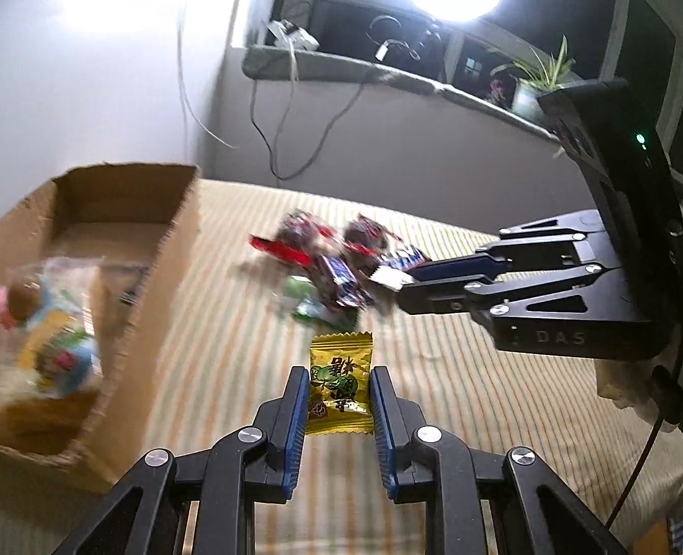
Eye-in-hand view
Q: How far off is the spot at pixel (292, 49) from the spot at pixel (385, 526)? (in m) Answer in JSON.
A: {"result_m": 0.724}
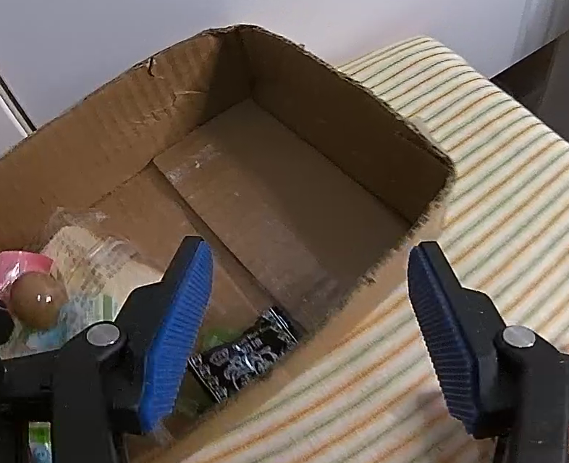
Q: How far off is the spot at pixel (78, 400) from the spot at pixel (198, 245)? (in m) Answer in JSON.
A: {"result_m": 0.058}
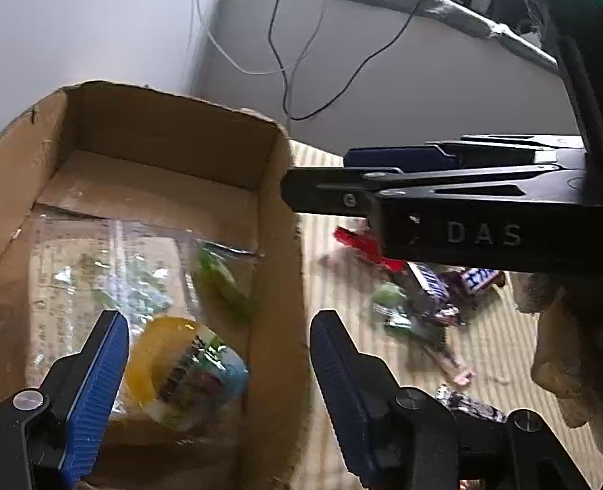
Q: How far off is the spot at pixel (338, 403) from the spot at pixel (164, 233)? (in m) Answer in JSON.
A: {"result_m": 0.144}
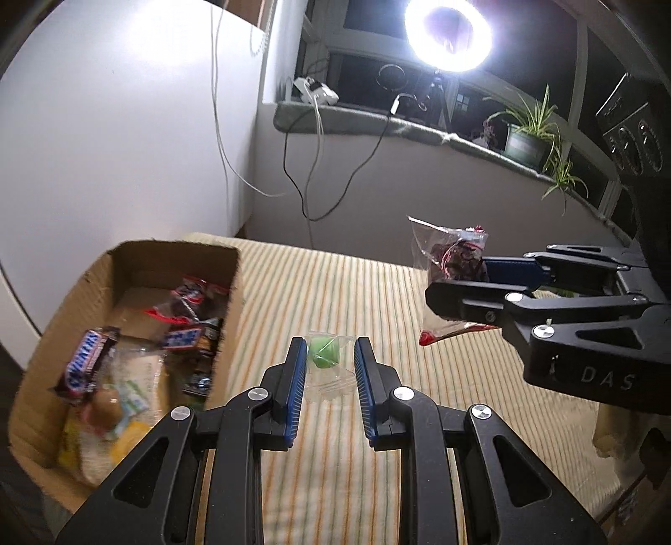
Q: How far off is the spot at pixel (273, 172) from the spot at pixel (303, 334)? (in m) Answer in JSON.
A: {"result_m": 0.503}
